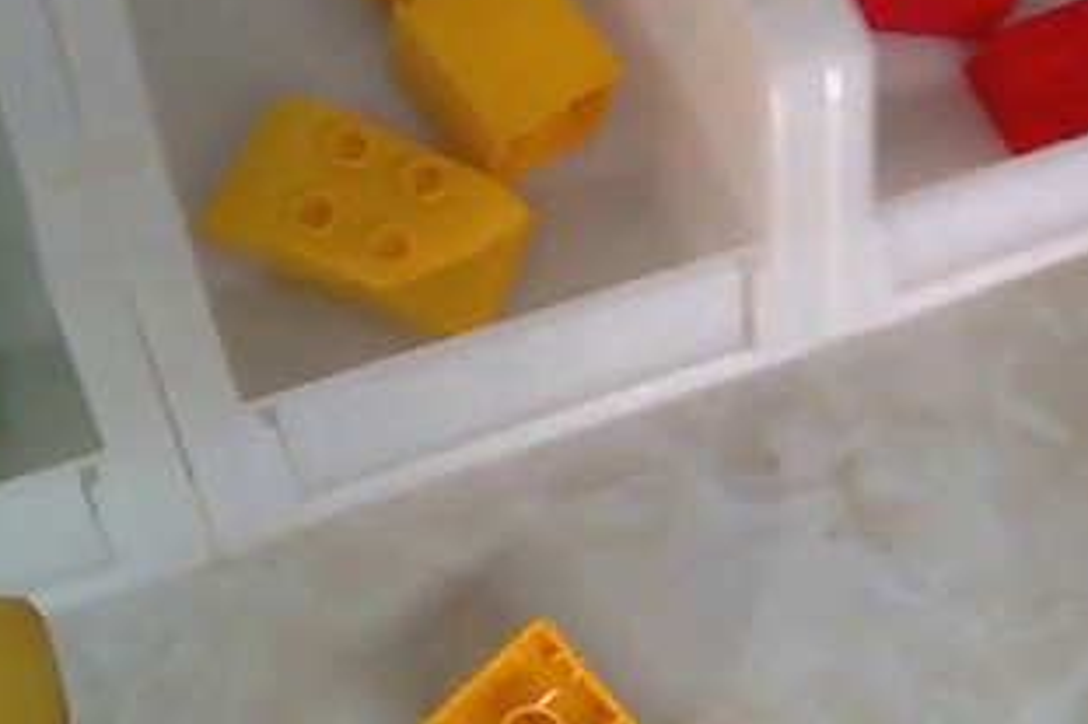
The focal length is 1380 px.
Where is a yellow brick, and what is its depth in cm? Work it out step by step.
Location: (358, 211)
Endpoints: (239, 161), (514, 273)
Size in pixels = sqrt((514 - 239)^2 + (273 - 161)^2) = 297 px
Physical size: about 6.1 cm
Depth = focal length * physical size / size in pixels = 1380 * 6.1 / 297 = 28.3 cm
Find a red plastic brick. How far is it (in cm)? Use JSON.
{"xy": [1058, 78], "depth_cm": 32.4}
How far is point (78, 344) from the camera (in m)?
0.211
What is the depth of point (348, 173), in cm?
27.8
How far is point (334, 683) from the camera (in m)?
0.264
